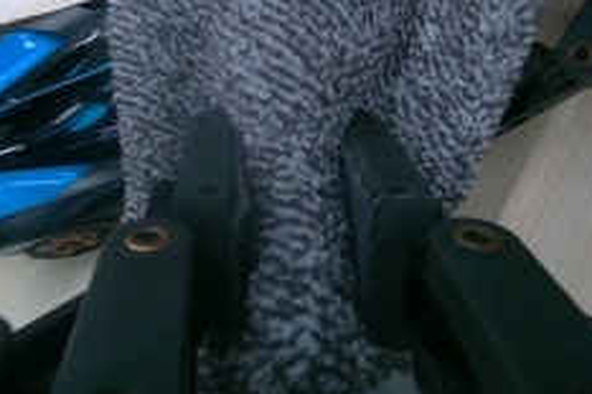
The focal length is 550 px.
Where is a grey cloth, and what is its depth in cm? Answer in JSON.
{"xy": [351, 3], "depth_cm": 9.2}
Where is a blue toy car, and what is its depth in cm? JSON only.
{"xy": [6, 138], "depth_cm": 14.6}
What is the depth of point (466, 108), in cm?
9.6
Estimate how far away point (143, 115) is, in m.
0.110
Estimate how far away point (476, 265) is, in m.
0.065
